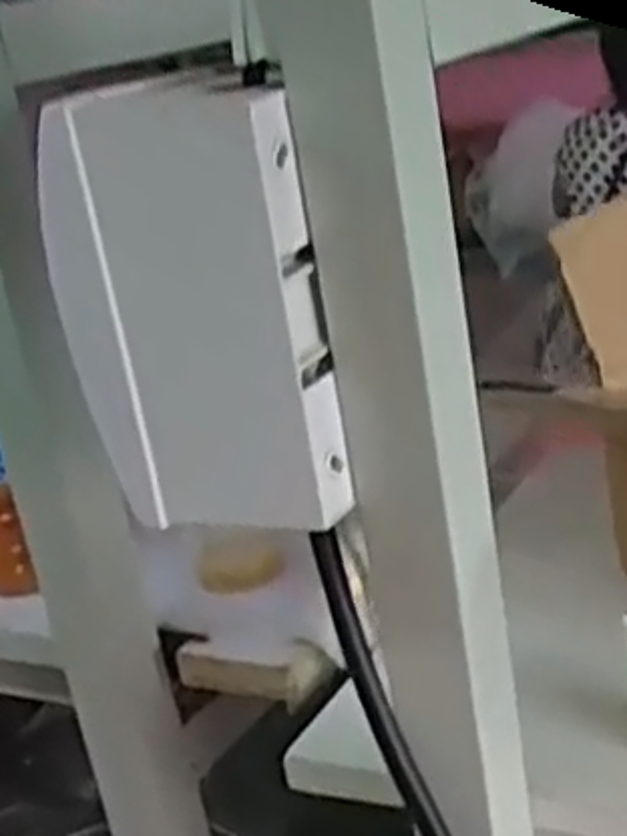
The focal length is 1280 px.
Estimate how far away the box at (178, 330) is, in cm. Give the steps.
Edges: (147, 78), (228, 526)
Real size ≈ 13.5 cm
Size in the image = sqrt((228 - 147)^2 + (526 - 78)^2) = 455 px
Distance = focal length * real size / size in the image = 1280 * 13.5 / 455 = 38.0 cm
